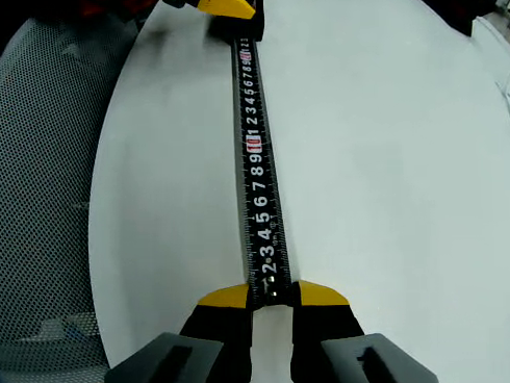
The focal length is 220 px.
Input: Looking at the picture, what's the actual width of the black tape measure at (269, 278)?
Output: 22 mm
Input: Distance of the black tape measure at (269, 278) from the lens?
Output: 107 mm
